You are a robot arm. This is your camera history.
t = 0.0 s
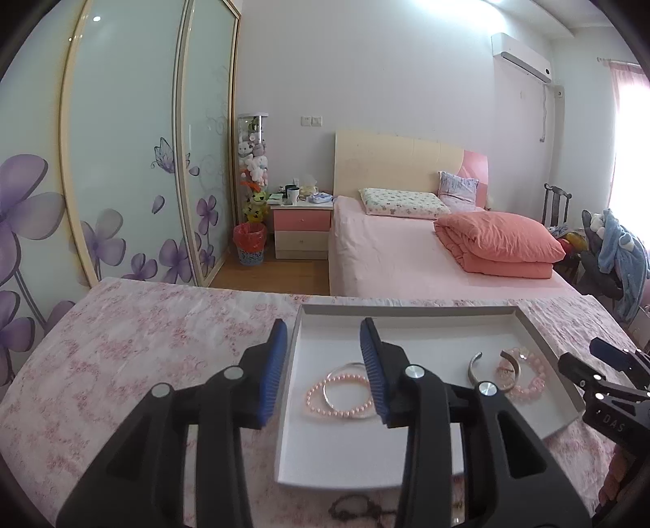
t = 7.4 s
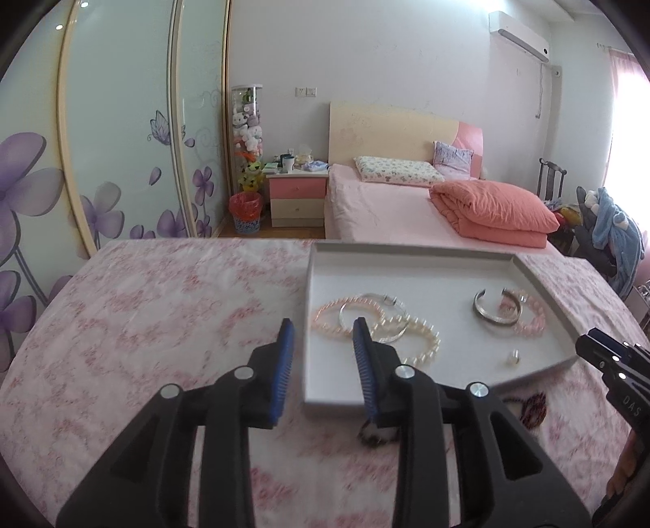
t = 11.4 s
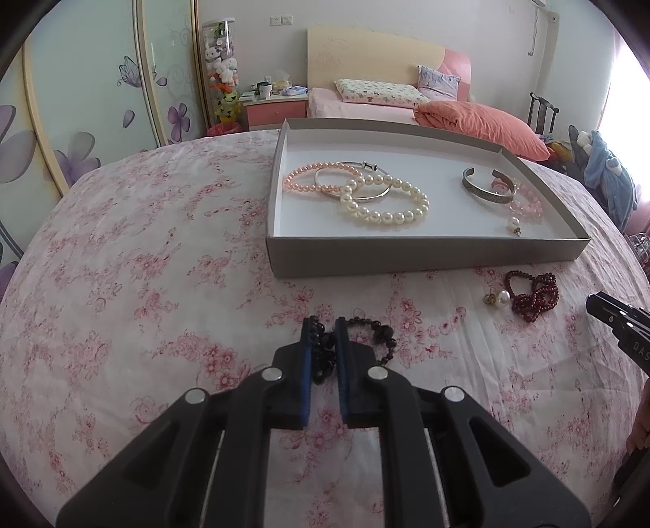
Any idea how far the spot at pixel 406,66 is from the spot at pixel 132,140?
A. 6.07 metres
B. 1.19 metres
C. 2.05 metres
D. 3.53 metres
C. 2.05 metres
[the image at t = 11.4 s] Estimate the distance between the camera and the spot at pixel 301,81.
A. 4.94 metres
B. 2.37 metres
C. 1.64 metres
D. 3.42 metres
C. 1.64 metres
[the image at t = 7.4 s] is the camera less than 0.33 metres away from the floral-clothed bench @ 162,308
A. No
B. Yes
B. Yes
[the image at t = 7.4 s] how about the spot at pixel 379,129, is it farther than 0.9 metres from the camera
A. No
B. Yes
B. Yes
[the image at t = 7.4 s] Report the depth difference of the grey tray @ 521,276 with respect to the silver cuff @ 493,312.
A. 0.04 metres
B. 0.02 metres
A. 0.04 metres
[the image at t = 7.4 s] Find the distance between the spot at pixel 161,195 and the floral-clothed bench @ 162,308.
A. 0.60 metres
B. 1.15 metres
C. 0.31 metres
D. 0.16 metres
B. 1.15 metres
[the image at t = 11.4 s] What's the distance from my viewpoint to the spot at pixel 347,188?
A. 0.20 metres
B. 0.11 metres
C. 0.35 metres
A. 0.20 metres
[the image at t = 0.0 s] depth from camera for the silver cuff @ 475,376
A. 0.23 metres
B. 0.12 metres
A. 0.23 metres
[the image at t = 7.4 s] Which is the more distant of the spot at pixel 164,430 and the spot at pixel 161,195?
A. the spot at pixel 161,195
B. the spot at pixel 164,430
A. the spot at pixel 161,195
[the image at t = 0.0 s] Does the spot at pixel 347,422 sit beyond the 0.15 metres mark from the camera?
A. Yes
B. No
A. Yes
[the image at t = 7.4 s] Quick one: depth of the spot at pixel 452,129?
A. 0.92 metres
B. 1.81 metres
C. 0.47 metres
B. 1.81 metres
